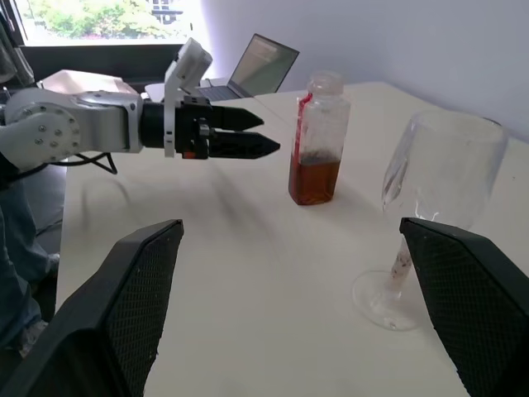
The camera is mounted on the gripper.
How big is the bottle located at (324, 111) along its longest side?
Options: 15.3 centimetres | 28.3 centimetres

15.3 centimetres

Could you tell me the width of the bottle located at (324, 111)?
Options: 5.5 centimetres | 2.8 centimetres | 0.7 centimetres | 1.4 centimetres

5.5 centimetres

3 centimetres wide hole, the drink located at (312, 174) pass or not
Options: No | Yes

No

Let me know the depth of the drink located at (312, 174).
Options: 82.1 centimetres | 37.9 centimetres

37.9 centimetres

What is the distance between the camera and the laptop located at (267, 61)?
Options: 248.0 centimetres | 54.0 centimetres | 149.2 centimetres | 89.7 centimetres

89.7 centimetres

